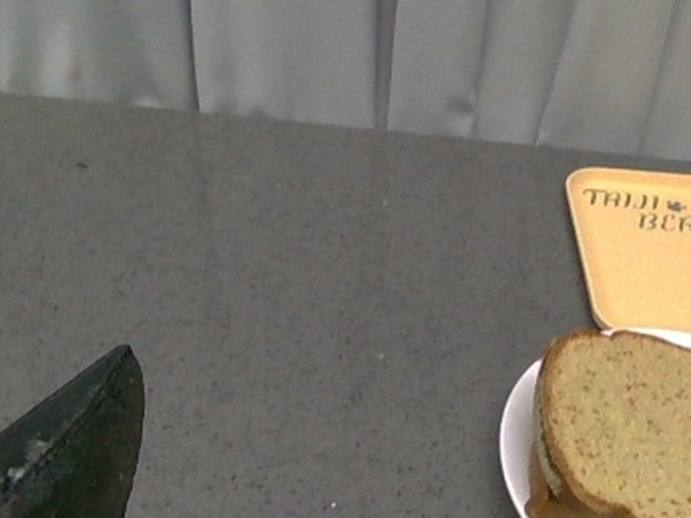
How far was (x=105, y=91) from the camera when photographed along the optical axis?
0.796m

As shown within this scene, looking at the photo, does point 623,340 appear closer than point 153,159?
Yes

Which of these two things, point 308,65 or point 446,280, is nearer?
point 446,280

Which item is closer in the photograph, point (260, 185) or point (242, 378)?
point (242, 378)

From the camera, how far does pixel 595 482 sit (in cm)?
34.8

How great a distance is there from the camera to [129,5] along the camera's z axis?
739 millimetres

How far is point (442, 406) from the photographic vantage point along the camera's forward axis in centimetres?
47.4

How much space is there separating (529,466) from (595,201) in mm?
330

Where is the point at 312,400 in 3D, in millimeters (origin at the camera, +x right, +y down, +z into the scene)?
(-19, 83, 476)

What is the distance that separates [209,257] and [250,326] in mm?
85

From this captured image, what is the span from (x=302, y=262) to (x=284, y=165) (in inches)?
5.79

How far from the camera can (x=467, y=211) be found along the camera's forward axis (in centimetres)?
65.4

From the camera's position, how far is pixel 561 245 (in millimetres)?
616

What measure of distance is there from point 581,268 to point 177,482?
0.329 meters

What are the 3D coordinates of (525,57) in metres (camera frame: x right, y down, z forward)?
(0.161, -0.181, 0.704)

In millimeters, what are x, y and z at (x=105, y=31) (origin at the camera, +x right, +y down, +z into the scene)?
(-223, -213, 754)

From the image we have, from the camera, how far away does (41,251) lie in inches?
23.37

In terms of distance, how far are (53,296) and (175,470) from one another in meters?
0.182

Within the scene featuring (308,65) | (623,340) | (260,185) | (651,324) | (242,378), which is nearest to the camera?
(623,340)

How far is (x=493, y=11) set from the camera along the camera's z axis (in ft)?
2.247

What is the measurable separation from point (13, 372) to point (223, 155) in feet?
0.953

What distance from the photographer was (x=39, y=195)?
0.658 meters

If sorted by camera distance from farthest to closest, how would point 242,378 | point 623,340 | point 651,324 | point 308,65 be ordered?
point 308,65
point 651,324
point 242,378
point 623,340
